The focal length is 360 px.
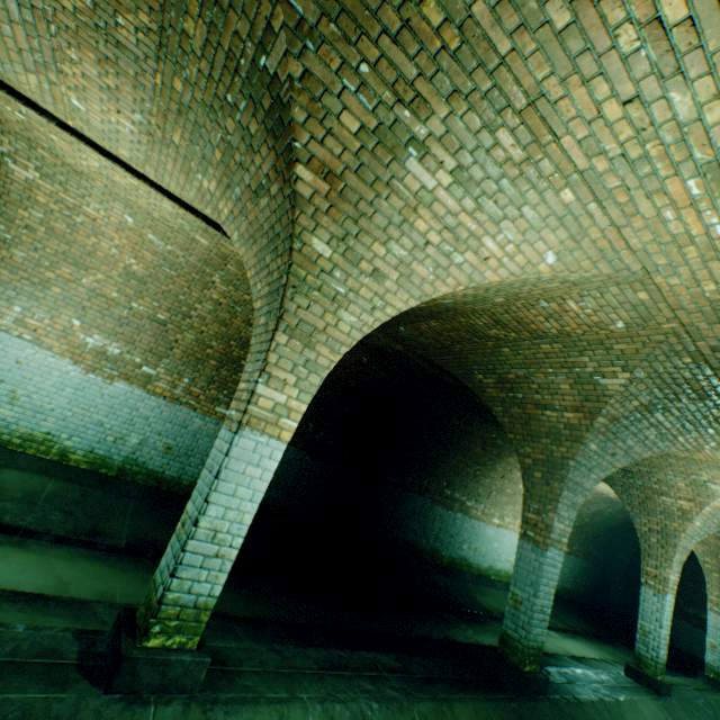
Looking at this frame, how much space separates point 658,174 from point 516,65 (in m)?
1.17

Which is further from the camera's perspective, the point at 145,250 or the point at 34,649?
the point at 145,250

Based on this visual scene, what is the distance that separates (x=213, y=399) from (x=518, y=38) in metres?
7.32

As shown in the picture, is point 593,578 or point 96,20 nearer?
point 96,20

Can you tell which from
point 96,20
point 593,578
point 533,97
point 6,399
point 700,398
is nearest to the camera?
point 533,97

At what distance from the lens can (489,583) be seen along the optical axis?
12.0 metres

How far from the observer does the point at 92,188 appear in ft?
17.6

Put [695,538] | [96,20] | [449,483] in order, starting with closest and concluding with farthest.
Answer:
1. [96,20]
2. [695,538]
3. [449,483]

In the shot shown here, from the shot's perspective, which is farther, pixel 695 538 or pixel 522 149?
pixel 695 538

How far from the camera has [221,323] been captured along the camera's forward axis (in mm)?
7230

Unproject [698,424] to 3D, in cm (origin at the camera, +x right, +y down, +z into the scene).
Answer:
(491, 94, 523)

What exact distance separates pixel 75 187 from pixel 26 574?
5208 mm

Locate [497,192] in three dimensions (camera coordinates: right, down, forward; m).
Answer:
(1.08, -1.31, 2.83)

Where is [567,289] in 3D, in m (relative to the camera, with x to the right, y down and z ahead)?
(2.18, -0.74, 3.78)

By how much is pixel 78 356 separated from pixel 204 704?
5.97 m

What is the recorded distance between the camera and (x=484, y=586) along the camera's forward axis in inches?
459

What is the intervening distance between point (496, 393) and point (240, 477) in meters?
4.70

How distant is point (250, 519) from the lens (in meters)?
3.00

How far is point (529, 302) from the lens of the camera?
425cm

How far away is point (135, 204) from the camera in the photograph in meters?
5.32

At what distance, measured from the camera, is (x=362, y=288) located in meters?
3.26

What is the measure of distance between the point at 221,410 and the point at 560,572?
15.1 m

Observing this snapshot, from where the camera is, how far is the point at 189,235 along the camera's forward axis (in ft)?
18.5
